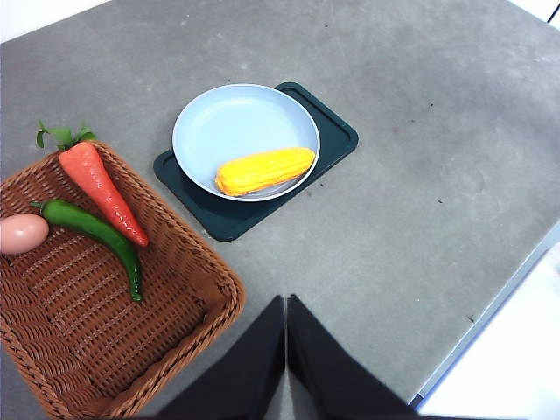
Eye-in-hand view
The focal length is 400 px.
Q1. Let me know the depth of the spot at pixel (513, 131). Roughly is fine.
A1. Approx. 65 cm

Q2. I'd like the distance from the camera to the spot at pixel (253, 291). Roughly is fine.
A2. Approx. 47 cm

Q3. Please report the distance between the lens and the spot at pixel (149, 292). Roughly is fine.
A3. Approx. 45 cm

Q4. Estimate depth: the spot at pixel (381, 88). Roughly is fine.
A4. Approx. 67 cm

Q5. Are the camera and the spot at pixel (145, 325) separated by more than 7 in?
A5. Yes

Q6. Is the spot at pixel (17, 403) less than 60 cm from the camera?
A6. Yes

